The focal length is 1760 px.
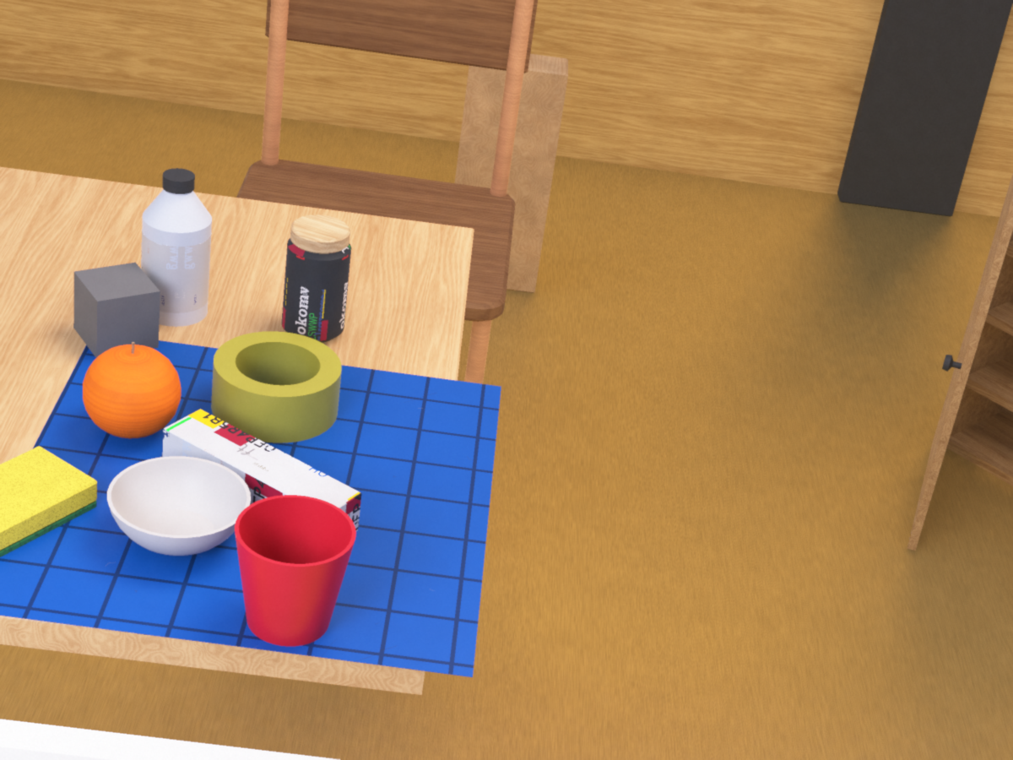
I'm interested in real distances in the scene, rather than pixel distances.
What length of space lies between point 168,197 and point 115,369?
234 millimetres

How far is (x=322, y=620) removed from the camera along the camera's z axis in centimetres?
132.4

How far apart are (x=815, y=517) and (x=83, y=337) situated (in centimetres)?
168.7

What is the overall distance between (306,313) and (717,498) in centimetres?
149.2

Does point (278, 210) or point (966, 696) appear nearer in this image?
point (278, 210)

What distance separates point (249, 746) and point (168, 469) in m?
1.028

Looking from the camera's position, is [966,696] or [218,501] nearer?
[218,501]

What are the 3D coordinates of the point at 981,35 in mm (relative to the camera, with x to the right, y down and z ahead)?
(1077, -780, 4002)

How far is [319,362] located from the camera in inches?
62.78

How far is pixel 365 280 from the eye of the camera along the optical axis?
6.044 ft

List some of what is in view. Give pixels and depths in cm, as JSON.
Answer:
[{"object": "bottle", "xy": [178, 249], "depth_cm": 166.9}]

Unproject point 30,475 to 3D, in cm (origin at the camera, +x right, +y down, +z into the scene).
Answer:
(-38.4, 7.7, 142.4)

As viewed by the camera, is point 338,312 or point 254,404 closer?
point 254,404

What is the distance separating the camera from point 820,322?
3674 mm

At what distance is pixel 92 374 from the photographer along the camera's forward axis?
4.929 feet

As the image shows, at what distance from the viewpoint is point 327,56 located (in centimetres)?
414.6

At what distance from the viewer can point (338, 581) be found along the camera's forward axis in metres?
1.312

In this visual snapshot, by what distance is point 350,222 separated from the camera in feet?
6.415
